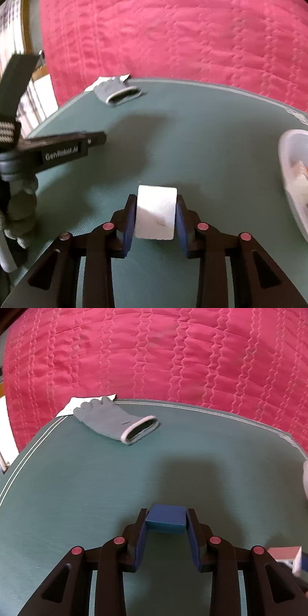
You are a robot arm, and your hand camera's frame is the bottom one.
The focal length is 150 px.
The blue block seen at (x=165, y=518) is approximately 3.1 centimetres in width.
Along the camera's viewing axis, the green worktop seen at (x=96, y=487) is 15.5 centimetres out.
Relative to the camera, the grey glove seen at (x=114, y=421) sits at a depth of 22.9 centimetres.
